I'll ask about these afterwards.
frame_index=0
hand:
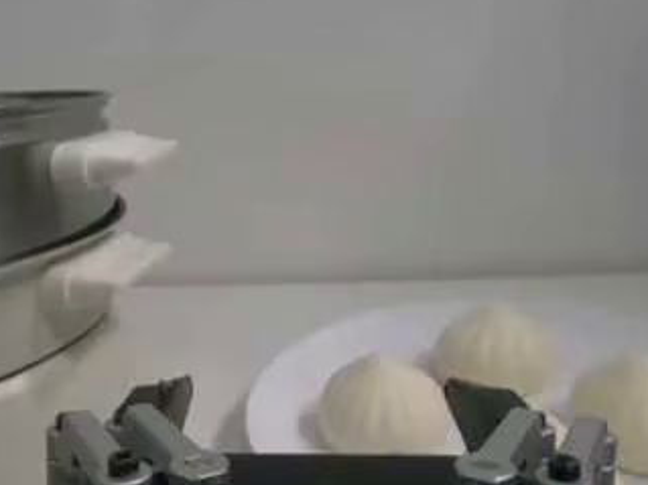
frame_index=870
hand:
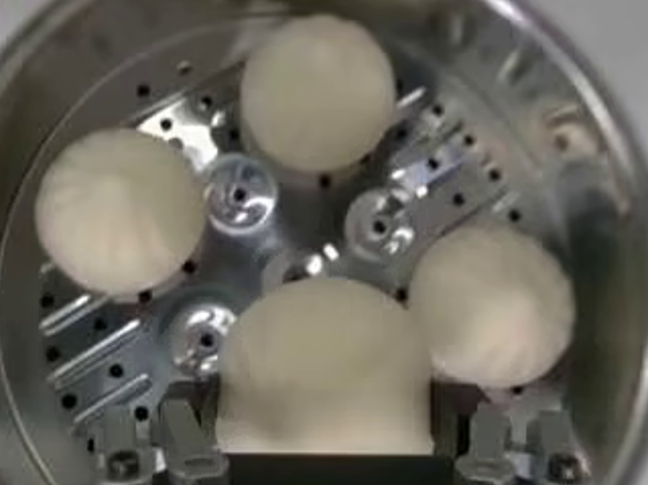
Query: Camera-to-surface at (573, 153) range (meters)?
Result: 0.311 m.
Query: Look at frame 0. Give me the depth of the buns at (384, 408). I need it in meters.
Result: 0.365 m.
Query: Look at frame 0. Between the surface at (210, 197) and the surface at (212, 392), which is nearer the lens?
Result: The surface at (212, 392).
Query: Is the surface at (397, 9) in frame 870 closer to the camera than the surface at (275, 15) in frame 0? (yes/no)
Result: Yes.
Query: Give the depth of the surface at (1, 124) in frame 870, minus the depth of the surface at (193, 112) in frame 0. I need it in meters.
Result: -0.410 m.
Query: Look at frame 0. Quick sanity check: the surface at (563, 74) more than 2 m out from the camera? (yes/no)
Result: No.
